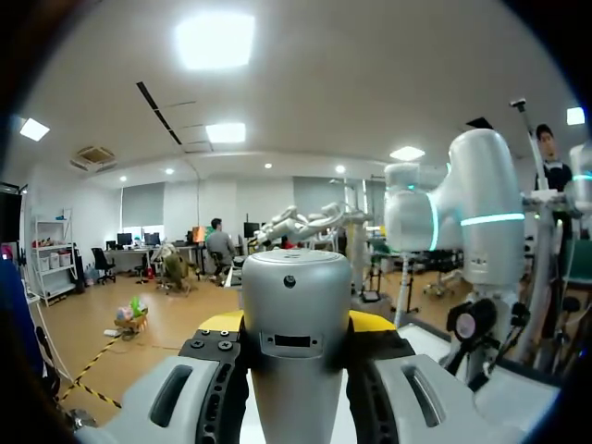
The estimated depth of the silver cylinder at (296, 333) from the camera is 0.2 feet.
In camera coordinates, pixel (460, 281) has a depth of 8.6 feet.
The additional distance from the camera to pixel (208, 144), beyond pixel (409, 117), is 2.6 feet.
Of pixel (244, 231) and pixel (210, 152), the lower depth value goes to pixel (210, 152).
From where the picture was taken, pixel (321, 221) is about 4.8 feet away.
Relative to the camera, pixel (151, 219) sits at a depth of 13.2 feet.
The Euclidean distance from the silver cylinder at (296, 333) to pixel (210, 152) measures 13.1 feet.
